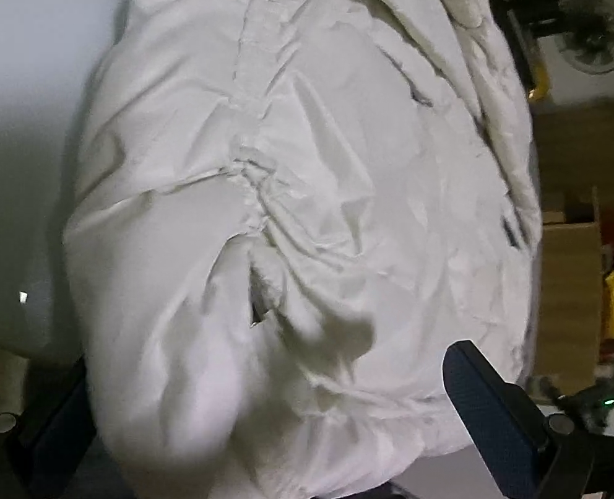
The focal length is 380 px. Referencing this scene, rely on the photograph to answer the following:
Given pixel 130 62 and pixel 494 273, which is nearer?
pixel 130 62

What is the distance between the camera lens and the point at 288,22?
0.14 metres

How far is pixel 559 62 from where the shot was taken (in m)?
1.81

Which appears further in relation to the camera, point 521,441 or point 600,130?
point 600,130

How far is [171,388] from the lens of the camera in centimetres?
8.7

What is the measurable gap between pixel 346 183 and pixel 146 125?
0.09 meters

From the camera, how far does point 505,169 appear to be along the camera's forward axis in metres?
0.38

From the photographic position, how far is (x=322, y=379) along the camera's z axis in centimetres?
13.4

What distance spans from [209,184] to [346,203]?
6.3 centimetres

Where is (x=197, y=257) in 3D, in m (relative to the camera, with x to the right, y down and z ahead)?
(-0.030, 0.002, 0.101)

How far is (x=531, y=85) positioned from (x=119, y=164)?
216.1 centimetres

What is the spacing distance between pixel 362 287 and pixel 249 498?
9.0 centimetres

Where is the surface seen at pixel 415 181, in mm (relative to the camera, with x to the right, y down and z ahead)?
(62, -38, 208)

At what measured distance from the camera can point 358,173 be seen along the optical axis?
0.534 ft

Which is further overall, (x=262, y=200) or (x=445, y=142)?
(x=445, y=142)

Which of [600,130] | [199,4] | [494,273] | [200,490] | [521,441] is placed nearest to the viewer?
[521,441]

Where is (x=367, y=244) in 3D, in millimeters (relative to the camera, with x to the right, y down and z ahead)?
(25, -2, 158)

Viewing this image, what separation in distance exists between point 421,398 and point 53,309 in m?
0.20

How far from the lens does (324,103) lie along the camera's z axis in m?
0.15

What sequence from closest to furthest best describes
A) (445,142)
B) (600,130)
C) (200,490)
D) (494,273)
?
(200,490) < (445,142) < (494,273) < (600,130)

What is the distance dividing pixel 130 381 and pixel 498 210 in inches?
15.71

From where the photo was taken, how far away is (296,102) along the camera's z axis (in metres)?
0.14

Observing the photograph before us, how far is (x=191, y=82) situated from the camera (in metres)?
0.11
